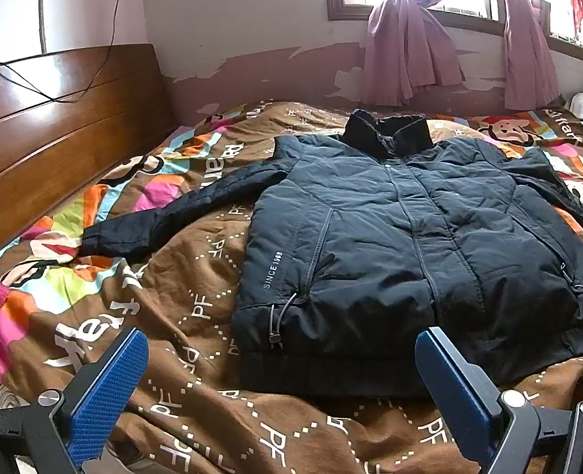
The camera depth at pixel (x=485, y=106) is 1270 mm.
Pixel (x=77, y=325) is at a depth of 340 mm.
The depth of pixel (x=31, y=243) is 466 mm.
For pixel (x=262, y=458) versus pixel (x=527, y=380), closer to the camera is pixel (x=262, y=458).
The real-world distance between pixel (x=485, y=106) and pixel (x=527, y=380) is approximately 1494 mm.
The distance from the camera to pixel (x=265, y=404) is 237 mm.
A straight line from pixel (x=275, y=395) to pixel (x=265, y=404) would be 16 mm long.
